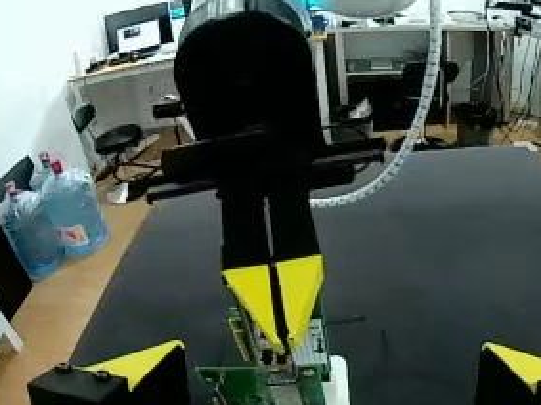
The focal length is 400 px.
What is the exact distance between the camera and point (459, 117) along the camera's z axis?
2.274m

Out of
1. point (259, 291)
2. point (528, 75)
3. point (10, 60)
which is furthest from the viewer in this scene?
point (528, 75)

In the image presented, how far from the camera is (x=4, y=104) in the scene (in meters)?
1.962

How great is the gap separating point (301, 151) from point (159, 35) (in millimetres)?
2932

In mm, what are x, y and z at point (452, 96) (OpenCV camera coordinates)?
(1274, -765, 2583)

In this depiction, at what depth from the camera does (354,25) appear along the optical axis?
2.210 metres

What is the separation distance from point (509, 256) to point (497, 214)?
9.1 centimetres

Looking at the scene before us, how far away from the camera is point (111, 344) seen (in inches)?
16.34

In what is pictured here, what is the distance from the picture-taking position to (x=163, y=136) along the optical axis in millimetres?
3254

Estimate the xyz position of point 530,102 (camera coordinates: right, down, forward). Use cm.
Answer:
(179.7, -71.8, 232.8)

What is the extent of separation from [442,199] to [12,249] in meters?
1.914

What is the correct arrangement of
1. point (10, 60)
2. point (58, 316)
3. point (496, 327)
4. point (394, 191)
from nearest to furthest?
point (496, 327), point (394, 191), point (58, 316), point (10, 60)

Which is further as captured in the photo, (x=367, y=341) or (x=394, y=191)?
(x=394, y=191)

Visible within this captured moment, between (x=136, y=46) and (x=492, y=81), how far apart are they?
8.448 feet

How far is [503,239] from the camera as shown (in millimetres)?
451

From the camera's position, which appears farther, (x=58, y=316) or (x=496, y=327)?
(x=58, y=316)

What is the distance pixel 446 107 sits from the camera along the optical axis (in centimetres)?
232.7

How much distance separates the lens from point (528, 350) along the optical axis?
1.011 feet

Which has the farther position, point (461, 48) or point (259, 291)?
point (461, 48)

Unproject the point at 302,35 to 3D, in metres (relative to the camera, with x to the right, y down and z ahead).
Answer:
(0.013, -0.078, 0.176)

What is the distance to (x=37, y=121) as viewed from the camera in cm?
225.6

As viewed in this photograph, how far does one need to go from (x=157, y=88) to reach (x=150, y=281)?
294.6 centimetres

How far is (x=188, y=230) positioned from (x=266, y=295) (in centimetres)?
43.0
